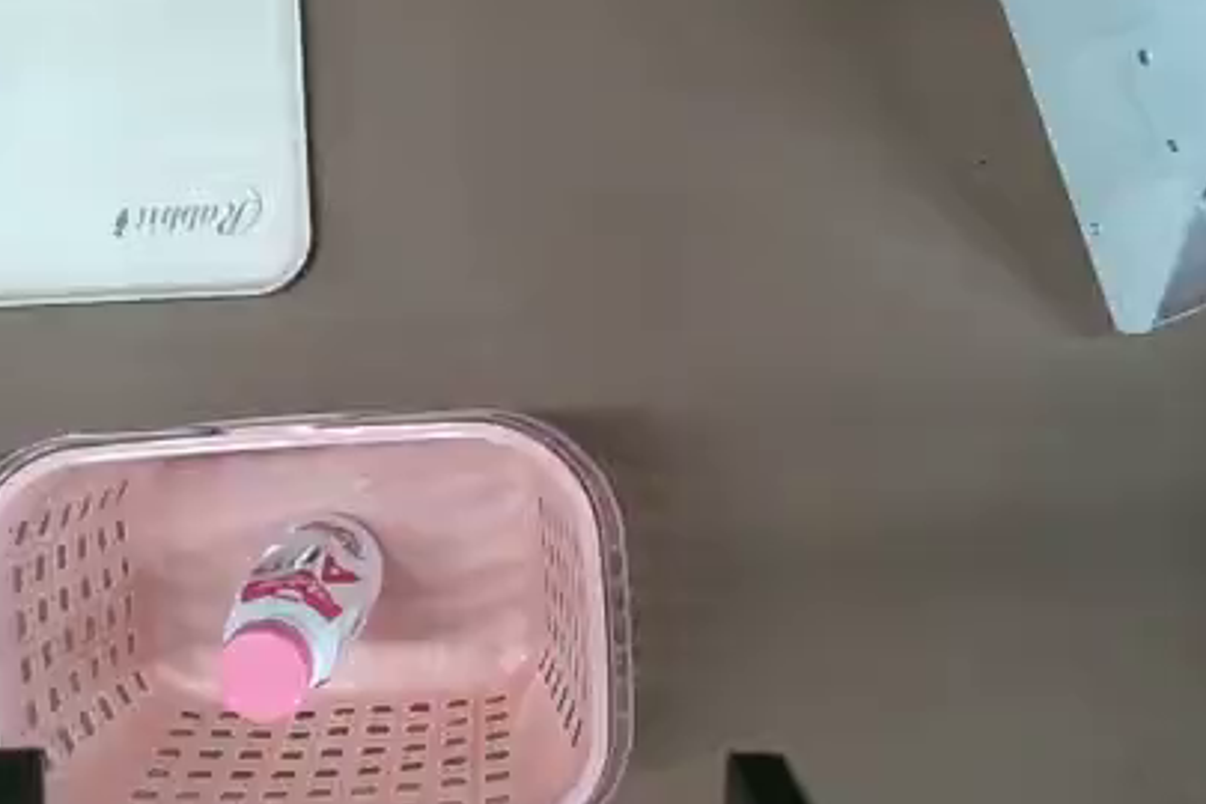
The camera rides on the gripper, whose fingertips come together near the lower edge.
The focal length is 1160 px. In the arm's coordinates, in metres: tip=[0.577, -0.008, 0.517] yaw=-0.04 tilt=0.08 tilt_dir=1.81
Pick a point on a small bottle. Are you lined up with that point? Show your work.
Small bottle: at (302, 608)
Going straight down, the gripper lands at: (476, 440)
Gap right in the picture ≈ -0.073 m
Gap up in the picture ≈ -0.059 m
Picture right, in the arm's axes = (cos(yaw), sin(yaw)) = (cos(-0.04), sin(-0.04)) = (0.999, -0.040)
Picture up, in the arm's axes = (-sin(yaw), cos(yaw)) = (0.040, 0.999)
Move = gap right × picture right + gap up × picture up = -0.073 × (0.999, -0.040) + (-0.059) × (0.040, 0.999) = (-0.075, -0.056) m
New position = tip + move = (0.577, -0.008) + (-0.075, -0.056) = (0.502, -0.064) m
Distance to move = √((-0.075)² + (-0.056)²) = 0.094 m
Lined up (within 0.02 m)? 0.094 ≥ 0.02, so no
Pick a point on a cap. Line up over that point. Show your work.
Cap: at (266, 659)
Going straight down, the gripper lands at: (476, 440)
Gap right in the picture ≈ -0.082 m
Gap up in the picture ≈ -0.073 m
Picture right, in the arm's axes = (cos(yaw), sin(yaw)) = (cos(-0.04), sin(-0.04)) = (0.999, -0.040)
Picture up, in the arm's axes = (-sin(yaw), cos(yaw)) = (0.040, 0.999)
Move = gap right × picture right + gap up × picture up = -0.082 × (0.999, -0.040) + (-0.073) × (0.040, 0.999) = (-0.085, -0.070) m
New position = tip + move = (0.577, -0.008) + (-0.085, -0.070) = (0.492, -0.078) m
Distance to move = √((-0.085)² + (-0.070)²) = 0.110 m
Lined up before moving (within 0.02 m)? 0.110 ≥ 0.02, so no
